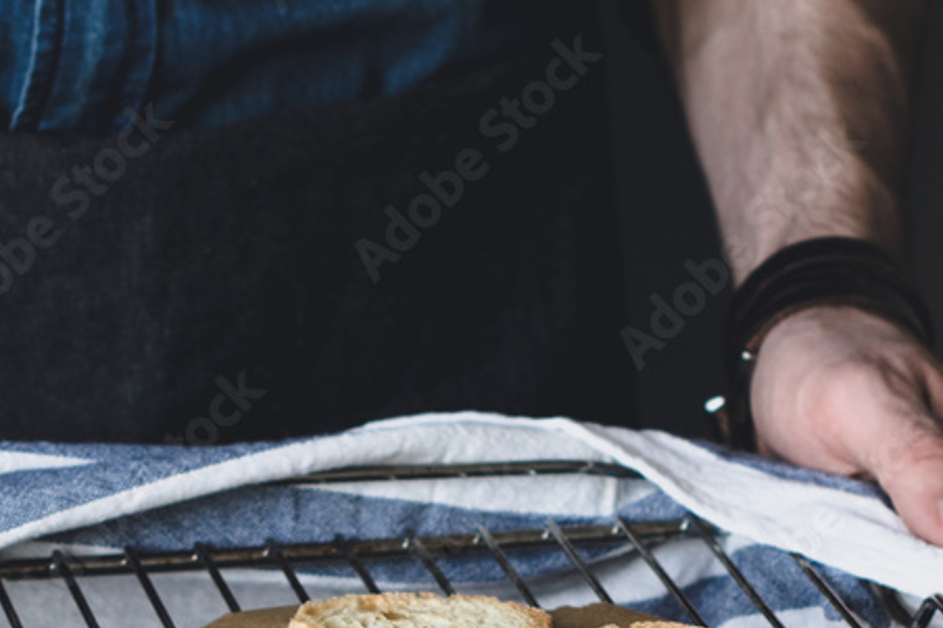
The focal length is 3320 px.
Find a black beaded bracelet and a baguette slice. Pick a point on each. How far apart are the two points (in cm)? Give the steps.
Black beaded bracelet: pixel (798, 293), depth ≈ 106.2 cm
Baguette slice: pixel (422, 626), depth ≈ 91.5 cm
Offset across the image ≈ 15.4 cm
Depth offset = 106.2 − 91.5 = 14.7 cm
Total distance = √(offset across the image² + depth offset²) = √(15.4² + 14.7²) = 21.3 cm
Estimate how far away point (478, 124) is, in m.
1.084
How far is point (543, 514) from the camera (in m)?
0.974
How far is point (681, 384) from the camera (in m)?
1.346
